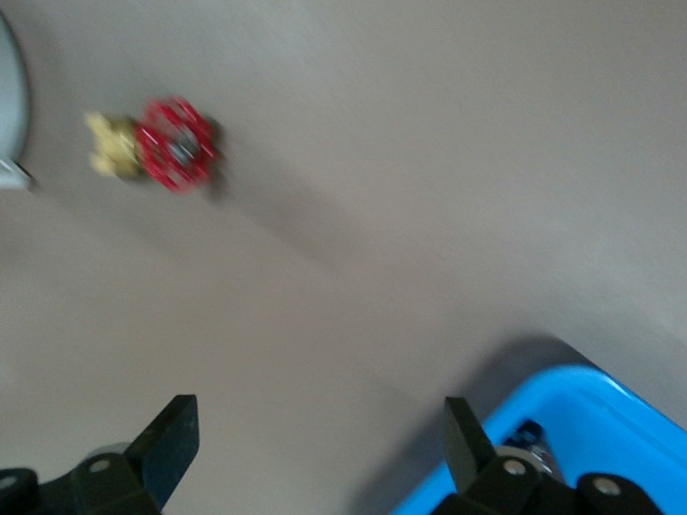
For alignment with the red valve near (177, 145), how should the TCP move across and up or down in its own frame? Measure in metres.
The gripper should go 0.09 metres to the left and 0.12 metres up.
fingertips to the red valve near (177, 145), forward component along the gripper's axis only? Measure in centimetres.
Approximately 8 centimetres.
